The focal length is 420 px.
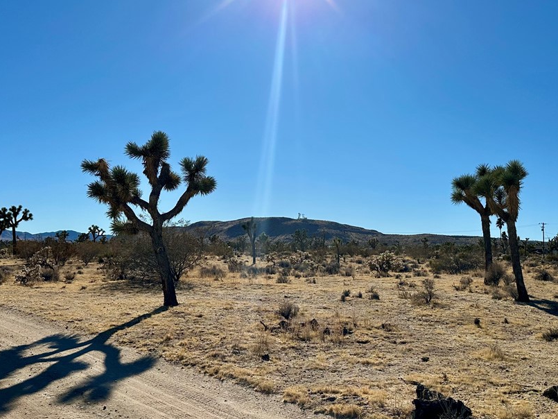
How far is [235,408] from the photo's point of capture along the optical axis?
6204 millimetres

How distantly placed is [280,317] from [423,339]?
440 centimetres

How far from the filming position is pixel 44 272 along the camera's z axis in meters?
24.3

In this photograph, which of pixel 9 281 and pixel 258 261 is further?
pixel 258 261

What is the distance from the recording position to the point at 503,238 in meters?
42.0

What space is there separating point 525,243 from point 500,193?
29.6m

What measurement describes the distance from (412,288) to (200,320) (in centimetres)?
1152

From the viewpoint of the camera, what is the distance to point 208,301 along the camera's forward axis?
16484 mm

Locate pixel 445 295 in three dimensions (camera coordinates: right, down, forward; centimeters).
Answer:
(704, 366, 1727)

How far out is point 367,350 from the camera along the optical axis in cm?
926

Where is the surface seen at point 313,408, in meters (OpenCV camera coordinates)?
(0.51, 2.92, 6.10)

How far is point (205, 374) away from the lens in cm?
774

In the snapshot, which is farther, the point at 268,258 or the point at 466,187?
the point at 268,258

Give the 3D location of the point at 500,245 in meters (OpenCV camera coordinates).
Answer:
(28.08, 4.57, 51.42)

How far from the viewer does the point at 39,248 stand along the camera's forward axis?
122 ft

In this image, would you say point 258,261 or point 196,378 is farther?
point 258,261

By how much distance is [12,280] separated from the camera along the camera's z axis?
78.8 feet

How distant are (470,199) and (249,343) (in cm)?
1766

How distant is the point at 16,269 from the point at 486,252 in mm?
29792

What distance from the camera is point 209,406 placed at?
6257 millimetres

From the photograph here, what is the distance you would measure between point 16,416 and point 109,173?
10.5 m

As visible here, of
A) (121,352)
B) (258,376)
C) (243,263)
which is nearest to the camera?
(258,376)

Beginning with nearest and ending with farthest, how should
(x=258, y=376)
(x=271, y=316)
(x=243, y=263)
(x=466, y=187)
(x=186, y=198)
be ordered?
1. (x=258, y=376)
2. (x=271, y=316)
3. (x=186, y=198)
4. (x=466, y=187)
5. (x=243, y=263)
